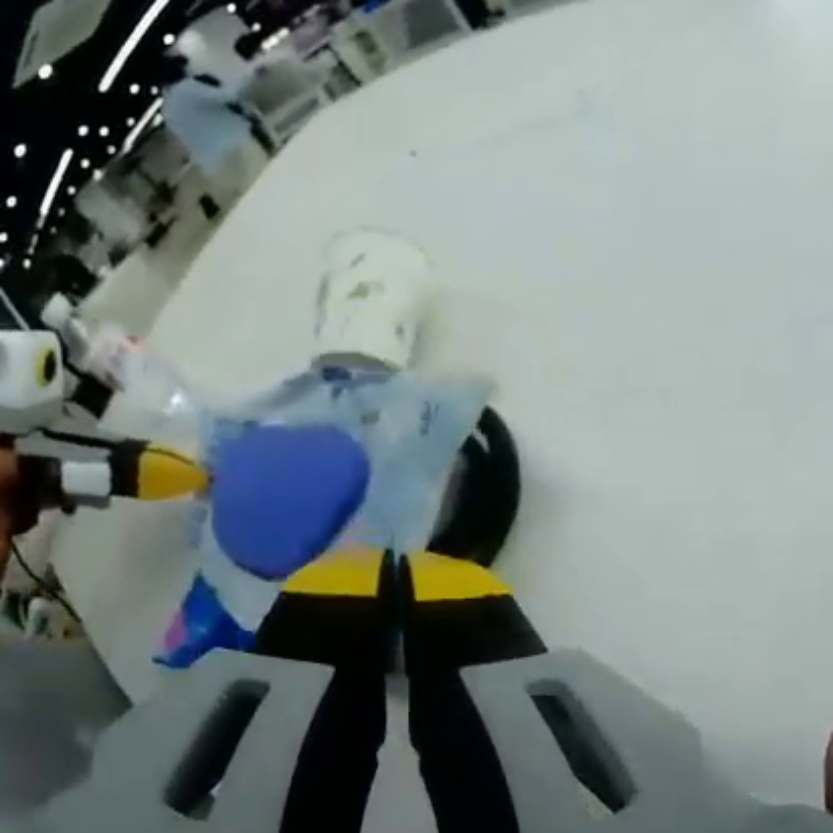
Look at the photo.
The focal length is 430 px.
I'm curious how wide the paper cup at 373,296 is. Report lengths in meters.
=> 0.059 meters
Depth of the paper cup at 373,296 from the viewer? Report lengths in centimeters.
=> 22.7 centimeters
